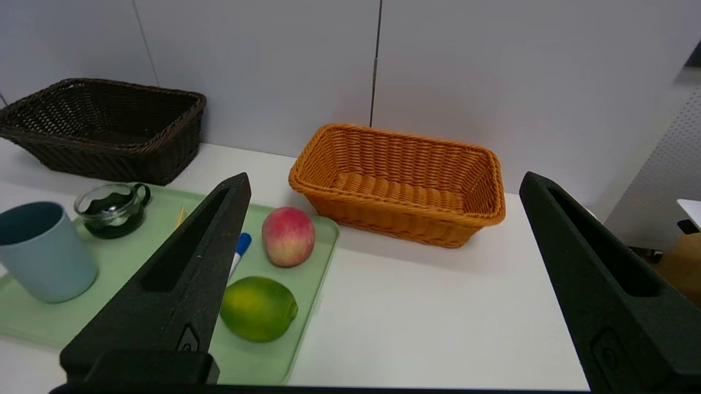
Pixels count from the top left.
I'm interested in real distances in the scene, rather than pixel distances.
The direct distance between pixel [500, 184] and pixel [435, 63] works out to 20.1 cm.
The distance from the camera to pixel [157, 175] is 57.9 cm.
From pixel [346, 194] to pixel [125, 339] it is 40.5 cm.
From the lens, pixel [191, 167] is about 65.5 cm away.
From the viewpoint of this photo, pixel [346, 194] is 46.9 cm away.
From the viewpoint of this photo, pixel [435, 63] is 52.7 cm away.
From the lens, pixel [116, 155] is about 52.8 cm away.
